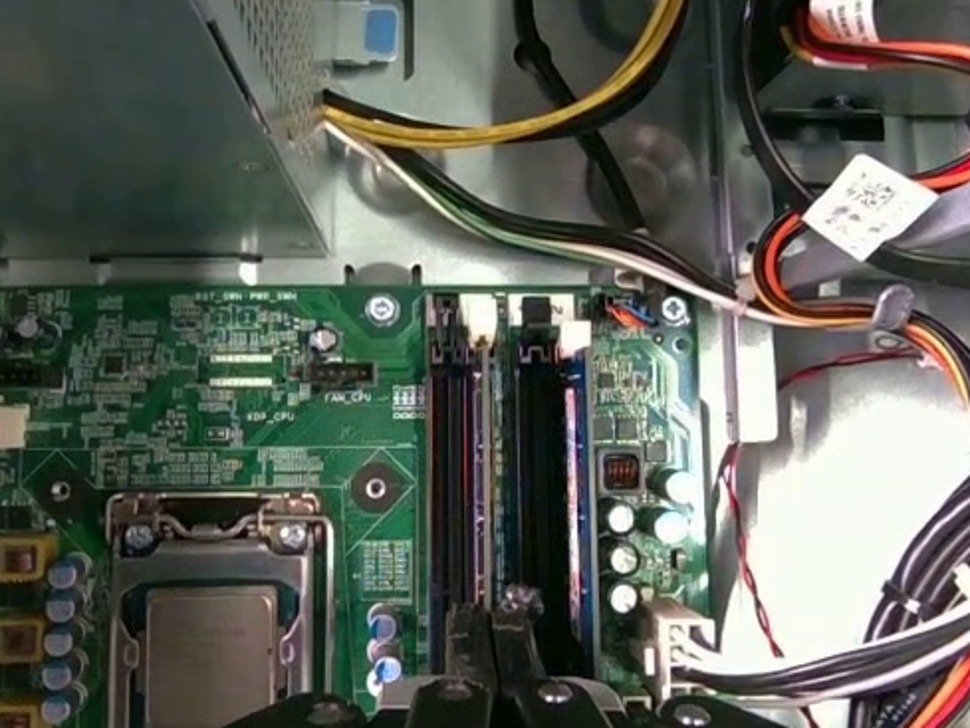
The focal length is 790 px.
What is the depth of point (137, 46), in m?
0.086
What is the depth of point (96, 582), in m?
0.183
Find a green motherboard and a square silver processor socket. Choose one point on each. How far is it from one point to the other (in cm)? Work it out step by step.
Green motherboard: at (116, 518), depth: about 18.5 cm
Square silver processor socket: at (209, 657), depth: about 17.9 cm
Offset in the image plane: about 3.9 cm
Depth offset = 18.5 - 17.9 = 0.6 cm
Straight-line distance = sqrt(offset in the image plane^2 + depth offset^2) = sqrt(3.9^2 + 0.6^2) = 3.9 cm
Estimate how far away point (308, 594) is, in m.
0.183
